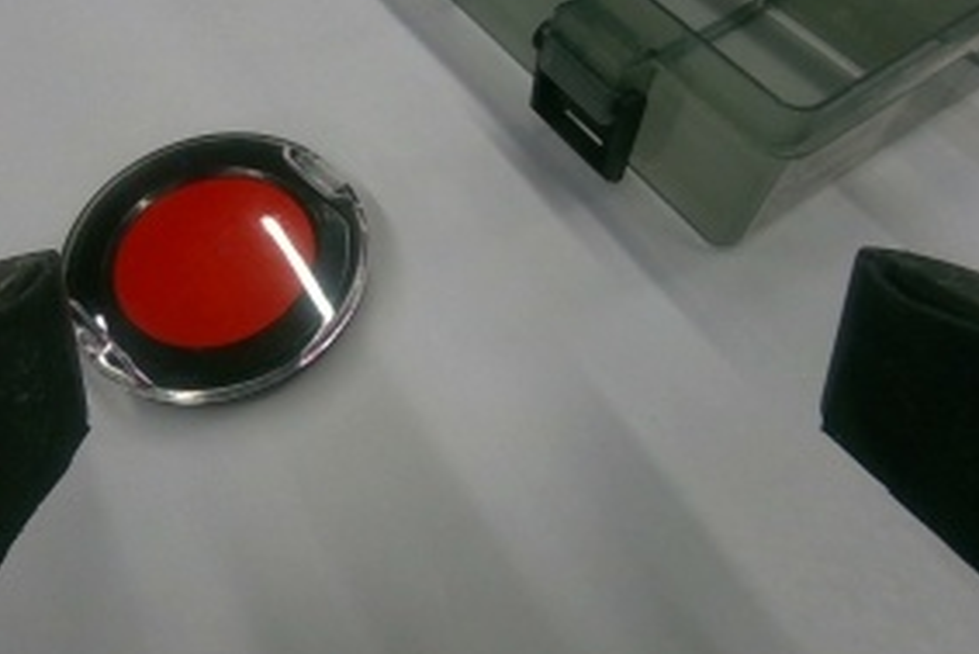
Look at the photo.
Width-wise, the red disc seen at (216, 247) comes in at 4 cm.
